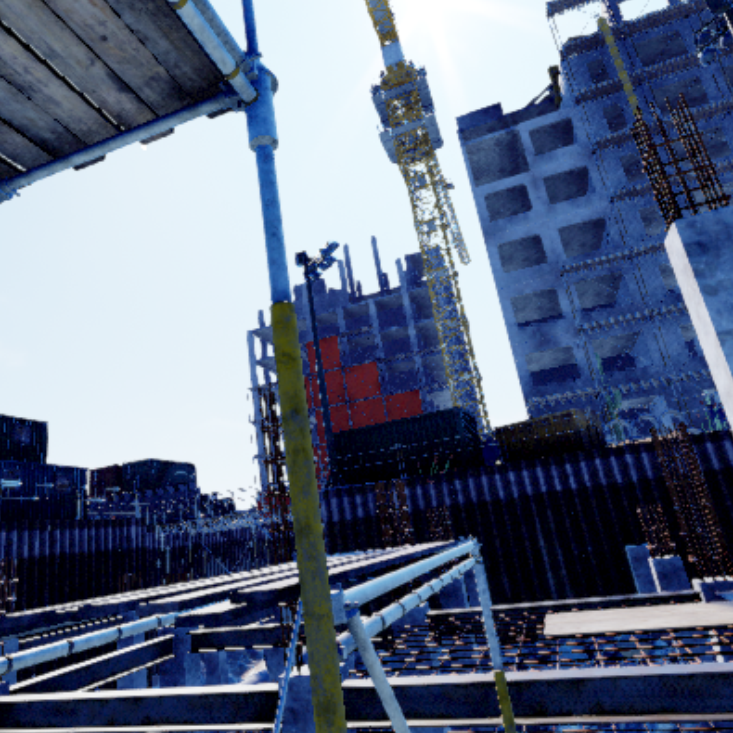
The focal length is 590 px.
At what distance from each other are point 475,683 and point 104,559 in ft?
71.7

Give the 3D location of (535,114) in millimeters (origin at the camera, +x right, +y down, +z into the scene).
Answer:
(13393, -20576, 48602)

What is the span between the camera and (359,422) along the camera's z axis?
64902 mm

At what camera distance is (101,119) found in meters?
2.40

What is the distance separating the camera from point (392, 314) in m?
73.1

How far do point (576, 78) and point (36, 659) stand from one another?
4862 centimetres

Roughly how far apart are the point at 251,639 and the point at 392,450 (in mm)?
14485

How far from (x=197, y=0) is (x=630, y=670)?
6.52 metres

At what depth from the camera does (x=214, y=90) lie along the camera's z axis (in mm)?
2362

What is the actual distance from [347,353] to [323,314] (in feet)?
20.1

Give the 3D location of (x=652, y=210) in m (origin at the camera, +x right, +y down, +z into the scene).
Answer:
(19.00, -10.69, 41.89)

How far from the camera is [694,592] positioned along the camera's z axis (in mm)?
10265

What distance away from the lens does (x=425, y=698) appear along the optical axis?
21.1ft

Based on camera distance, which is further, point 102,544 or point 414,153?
point 414,153

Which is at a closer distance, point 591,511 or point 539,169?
point 591,511

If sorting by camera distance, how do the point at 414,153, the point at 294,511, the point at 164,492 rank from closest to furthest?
the point at 294,511 < the point at 164,492 < the point at 414,153

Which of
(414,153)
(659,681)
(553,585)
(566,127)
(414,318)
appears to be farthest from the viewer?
(414,318)

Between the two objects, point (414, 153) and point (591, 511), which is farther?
point (414, 153)

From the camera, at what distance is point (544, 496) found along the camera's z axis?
2277cm

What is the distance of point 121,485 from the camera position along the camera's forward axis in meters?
43.8

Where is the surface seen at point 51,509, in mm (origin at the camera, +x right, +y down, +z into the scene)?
(-13598, 6089, 24544)

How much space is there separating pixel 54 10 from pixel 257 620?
16236 mm

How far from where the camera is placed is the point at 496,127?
49.3 metres
